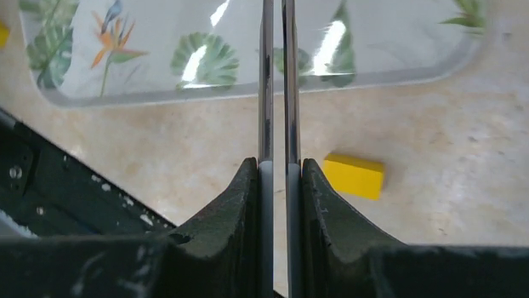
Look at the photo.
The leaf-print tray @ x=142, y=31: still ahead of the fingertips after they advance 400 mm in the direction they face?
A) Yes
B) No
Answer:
B
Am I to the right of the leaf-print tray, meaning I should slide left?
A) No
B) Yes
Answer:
B
